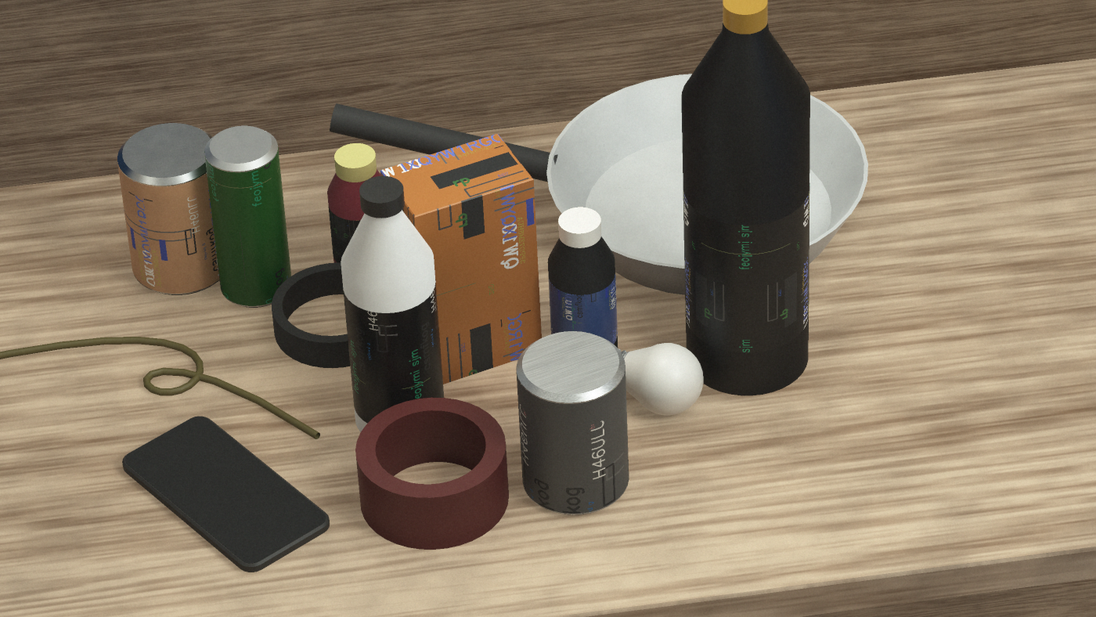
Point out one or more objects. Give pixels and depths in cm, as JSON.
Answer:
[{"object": "bottle", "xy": [582, 277], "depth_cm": 270.8}, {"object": "box", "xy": [477, 250], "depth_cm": 269.6}]

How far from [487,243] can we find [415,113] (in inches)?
54.18

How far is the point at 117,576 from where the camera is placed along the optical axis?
2616 mm

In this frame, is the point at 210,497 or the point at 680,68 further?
the point at 680,68

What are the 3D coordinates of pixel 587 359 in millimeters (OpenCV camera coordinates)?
(27, 35, 2603)

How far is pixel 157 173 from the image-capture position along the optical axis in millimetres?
2781

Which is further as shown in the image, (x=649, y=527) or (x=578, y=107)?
(x=578, y=107)

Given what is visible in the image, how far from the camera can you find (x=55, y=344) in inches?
110.26

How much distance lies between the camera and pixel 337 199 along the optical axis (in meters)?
2.804

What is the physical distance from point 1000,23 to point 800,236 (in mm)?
1530

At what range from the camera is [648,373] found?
106.01 inches

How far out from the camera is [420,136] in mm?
2887

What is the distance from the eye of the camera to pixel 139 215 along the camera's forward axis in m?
2.803

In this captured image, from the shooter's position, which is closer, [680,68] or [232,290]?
[232,290]

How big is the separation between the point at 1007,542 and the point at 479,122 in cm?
152.6

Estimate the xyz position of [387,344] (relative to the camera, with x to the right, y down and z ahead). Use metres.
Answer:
(-0.111, 0.025, 2.648)

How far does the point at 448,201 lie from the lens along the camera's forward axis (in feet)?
8.738

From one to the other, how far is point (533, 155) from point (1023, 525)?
50.2 centimetres
